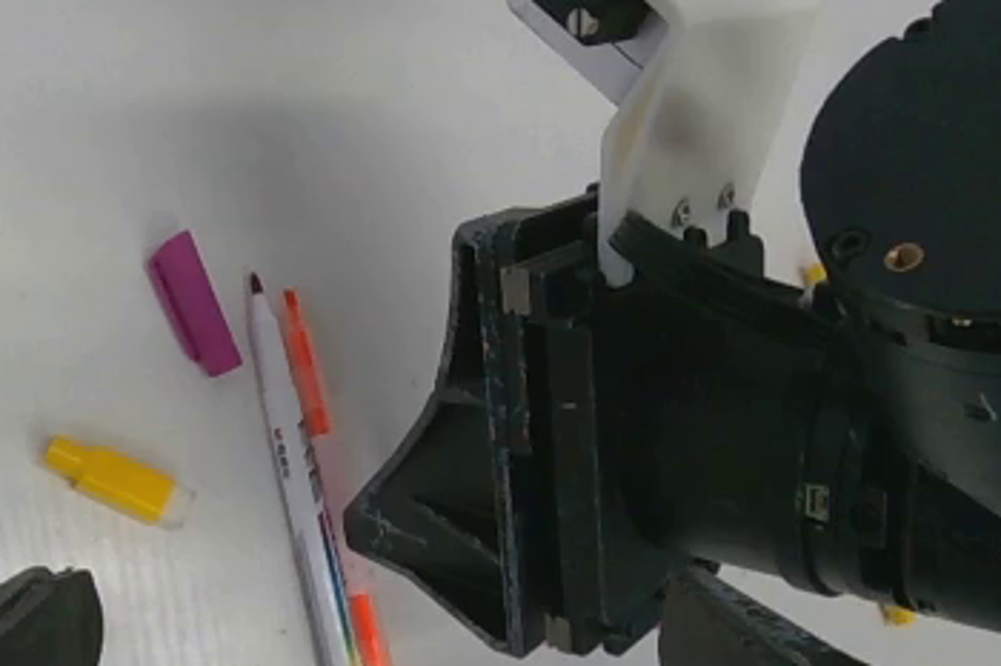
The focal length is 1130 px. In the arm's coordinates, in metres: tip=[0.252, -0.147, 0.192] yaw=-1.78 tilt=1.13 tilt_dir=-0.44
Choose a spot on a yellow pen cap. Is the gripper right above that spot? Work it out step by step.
Yellow pen cap: pixel (118, 481)
Going straight down, the gripper lands at: (95, 638)
Gap right in the image ≈ 0.001 m
Gap up in the image ≈ 0.041 m
Image right, in the arm's axes = (cos(yaw), sin(yaw)) = (cos(-1.78), sin(-1.78)) = (-0.208, -0.978)
Image up, in the arm's axes = (-sin(yaw), cos(yaw)) = (0.978, -0.208)
Move = gap right * image right + gap up * image up = 0.001 * (-0.208, -0.978) + 0.041 * (0.978, -0.208) = (0.040, -0.010) m
New position = tip + move = (0.252, -0.147) + (0.040, -0.010) = (0.292, -0.157) m
Distance to move = sqrt(0.040^2 + (-0.010)^2) = 0.041 m
Lined up (within 0.02 m)? 0.041 >= 0.02, so no
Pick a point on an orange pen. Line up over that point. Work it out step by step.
Orange pen: pixel (364, 618)
Going straight down, the gripper lands at: (95, 638)
Gap right in the image ≈ 0.078 m
Gap up in the image ≈ 0.007 m
Image right, in the arm's axes = (cos(yaw), sin(yaw)) = (cos(-1.78), sin(-1.78)) = (-0.208, -0.978)
Image up, in the arm's axes = (-sin(yaw), cos(yaw)) = (0.978, -0.208)
Move = gap right * image right + gap up * image up = 0.078 * (-0.208, -0.978) + 0.007 * (0.978, -0.208) = (-0.009, -0.078) m
New position = tip + move = (0.252, -0.147) + (-0.009, -0.078) = (0.243, -0.225) m
Distance to move = sqrt((-0.009)^2 + (-0.078)^2) = 0.079 m
Already lined up (within 0.02 m)? 0.079 >= 0.02, so no
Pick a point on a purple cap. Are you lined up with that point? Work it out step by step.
Purple cap: pixel (175, 267)
Going straight down, the gripper lands at: (95, 638)
Gap right in the image ≈ 0.015 m
Gap up in the image ≈ 0.104 m
Image right, in the arm's axes = (cos(yaw), sin(yaw)) = (cos(-1.78), sin(-1.78)) = (-0.208, -0.978)
Image up, in the arm's axes = (-sin(yaw), cos(yaw)) = (0.978, -0.208)
Move = gap right * image right + gap up * image up = 0.015 * (-0.208, -0.978) + 0.104 * (0.978, -0.208) = (0.099, -0.036) m
New position = tip + move = (0.252, -0.147) + (0.099, -0.036) = (0.351, -0.183) m
Distance to move = sqrt(0.099^2 + (-0.036)^2) = 0.105 m
Lined up (within 0.02 m)? 0.105 >= 0.02, so no
